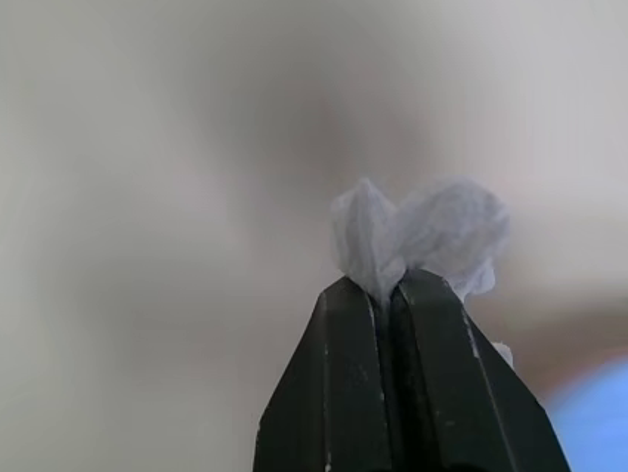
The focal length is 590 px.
Prompt: How far does the white crumpled scrap @ 421,231 lie from the point of view of this shot? Don't use digits.
Response: Nine centimetres

Prompt: checking depth order, point 62,249 or point 376,3 nearer the camera?
Response: Point 62,249

Prompt: point 149,283 further than 30 centimetres from cam
Return a boolean.
Response: False

Prompt: camera to point 482,267 distance pls
Don't use digits.
Response: Ten centimetres

Prompt: I'd like to know the distance between the white crumpled scrap @ 421,231 and point 144,201. Don't use digits.
Response: Six centimetres

